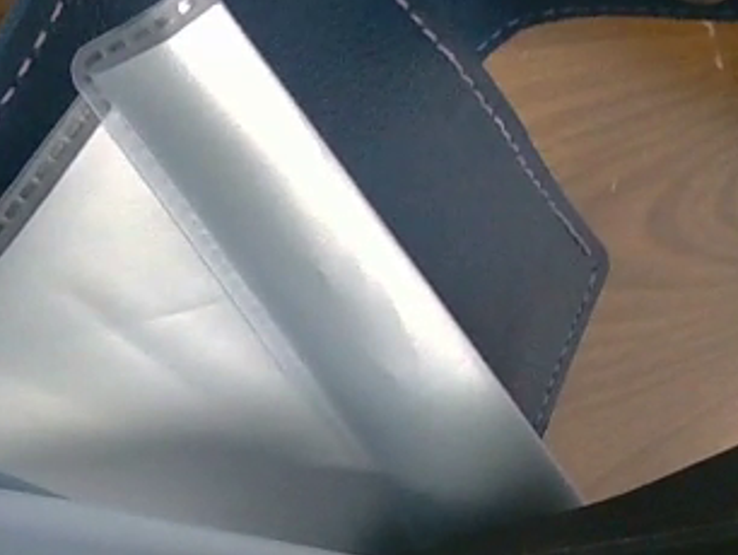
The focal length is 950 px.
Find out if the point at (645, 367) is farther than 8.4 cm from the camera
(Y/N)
Y.
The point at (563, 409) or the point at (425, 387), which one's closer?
The point at (425, 387).
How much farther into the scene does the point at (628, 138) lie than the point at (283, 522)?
7.5 cm.
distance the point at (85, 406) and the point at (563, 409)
10.0 cm.
